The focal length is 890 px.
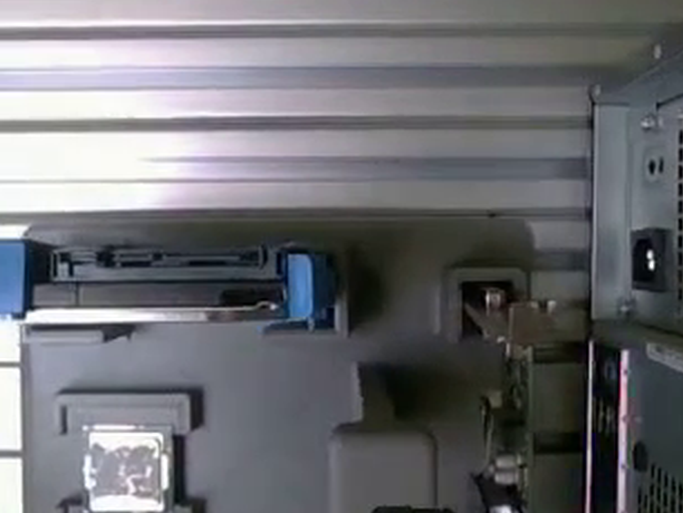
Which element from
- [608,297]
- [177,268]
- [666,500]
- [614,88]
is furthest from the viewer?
[608,297]

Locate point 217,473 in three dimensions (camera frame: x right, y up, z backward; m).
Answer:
(-0.052, -0.092, -0.372)

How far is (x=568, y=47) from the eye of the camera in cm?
37.8

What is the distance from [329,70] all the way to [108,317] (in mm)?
186

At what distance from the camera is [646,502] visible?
303mm

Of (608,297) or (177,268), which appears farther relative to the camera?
(608,297)

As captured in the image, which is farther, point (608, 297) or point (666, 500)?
point (608, 297)

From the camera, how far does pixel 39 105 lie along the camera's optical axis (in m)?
0.38

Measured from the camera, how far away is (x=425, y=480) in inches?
9.27

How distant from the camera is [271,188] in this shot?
0.38 meters

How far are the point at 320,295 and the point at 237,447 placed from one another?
6.76 inches

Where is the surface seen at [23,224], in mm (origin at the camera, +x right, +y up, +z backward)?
(-137, 14, -380)

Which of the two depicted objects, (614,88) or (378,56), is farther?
(378,56)

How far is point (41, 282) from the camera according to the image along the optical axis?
227mm

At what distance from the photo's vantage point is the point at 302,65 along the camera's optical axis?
0.38m

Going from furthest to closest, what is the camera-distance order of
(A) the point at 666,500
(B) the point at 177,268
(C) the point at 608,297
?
(C) the point at 608,297, (A) the point at 666,500, (B) the point at 177,268

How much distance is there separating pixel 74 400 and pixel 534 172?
0.706ft

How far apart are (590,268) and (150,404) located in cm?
19.4

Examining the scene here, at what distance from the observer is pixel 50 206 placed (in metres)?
0.38

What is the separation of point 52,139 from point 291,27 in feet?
0.37

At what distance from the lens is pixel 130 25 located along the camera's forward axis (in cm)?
37.9

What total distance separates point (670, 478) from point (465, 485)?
0.354ft

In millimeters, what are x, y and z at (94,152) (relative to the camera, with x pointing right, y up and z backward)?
(-106, 45, -380)
